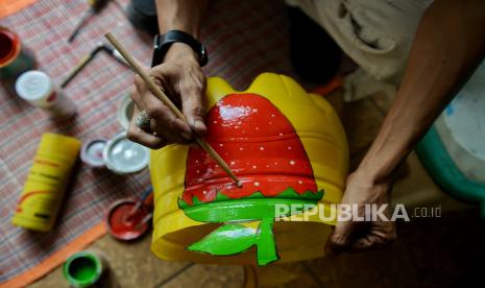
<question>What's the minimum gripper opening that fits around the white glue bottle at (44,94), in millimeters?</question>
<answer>~48 millimeters.</answer>
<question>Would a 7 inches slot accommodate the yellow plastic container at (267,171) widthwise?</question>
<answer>No.</answer>
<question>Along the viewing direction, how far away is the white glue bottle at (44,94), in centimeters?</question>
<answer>~119.9 centimeters.</answer>
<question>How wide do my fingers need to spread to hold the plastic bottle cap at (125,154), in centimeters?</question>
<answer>~7.8 centimeters.</answer>
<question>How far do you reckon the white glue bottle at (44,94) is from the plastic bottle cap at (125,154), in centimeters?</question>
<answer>~17.3 centimeters.</answer>
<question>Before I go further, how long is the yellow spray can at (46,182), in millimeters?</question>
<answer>~166 millimeters.</answer>
